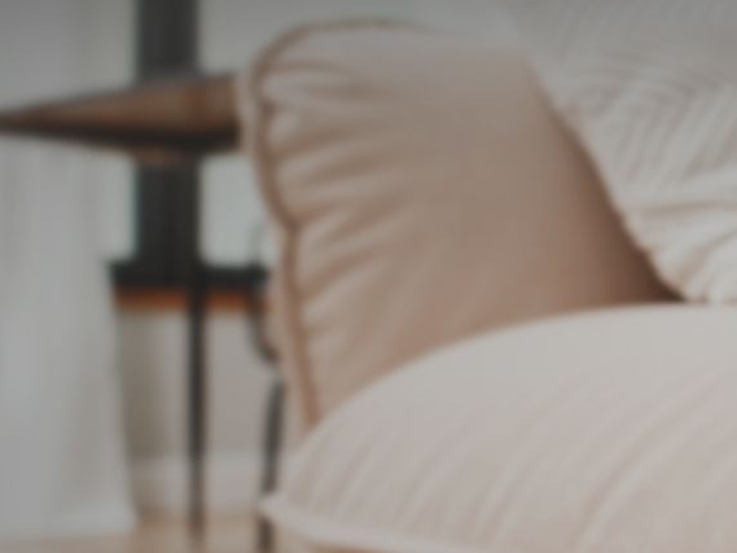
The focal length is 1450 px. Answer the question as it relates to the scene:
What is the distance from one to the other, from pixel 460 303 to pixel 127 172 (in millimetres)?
3095

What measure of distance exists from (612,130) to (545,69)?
127 millimetres

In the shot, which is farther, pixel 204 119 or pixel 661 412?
pixel 204 119

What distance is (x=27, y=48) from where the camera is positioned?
334 cm

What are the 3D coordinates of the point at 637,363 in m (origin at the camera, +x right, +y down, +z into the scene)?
(0.19, 0.06, 1.03)

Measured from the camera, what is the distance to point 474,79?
1.53 m

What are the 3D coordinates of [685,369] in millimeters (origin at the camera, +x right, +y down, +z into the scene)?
(213, 64, 963)

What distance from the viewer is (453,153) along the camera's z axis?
147cm

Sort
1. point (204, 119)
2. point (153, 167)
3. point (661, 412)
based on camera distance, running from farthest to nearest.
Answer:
point (153, 167) > point (204, 119) > point (661, 412)

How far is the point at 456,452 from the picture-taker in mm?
1103

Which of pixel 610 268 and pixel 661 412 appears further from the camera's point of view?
pixel 610 268

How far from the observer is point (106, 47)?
4373 millimetres

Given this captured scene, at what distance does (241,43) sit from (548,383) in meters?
3.48

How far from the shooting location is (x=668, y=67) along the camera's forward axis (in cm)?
138

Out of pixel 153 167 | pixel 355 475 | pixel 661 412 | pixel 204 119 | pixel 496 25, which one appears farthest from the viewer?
pixel 153 167

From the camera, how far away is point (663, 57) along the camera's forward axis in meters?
1.39

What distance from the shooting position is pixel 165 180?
176 inches

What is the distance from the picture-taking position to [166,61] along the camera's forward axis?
174 inches

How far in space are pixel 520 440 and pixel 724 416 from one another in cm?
21

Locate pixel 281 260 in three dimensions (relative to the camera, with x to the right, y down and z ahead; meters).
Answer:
(-0.08, -0.02, 1.51)

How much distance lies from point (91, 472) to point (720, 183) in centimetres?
280

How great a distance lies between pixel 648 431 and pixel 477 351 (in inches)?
14.5

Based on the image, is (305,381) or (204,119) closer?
(305,381)
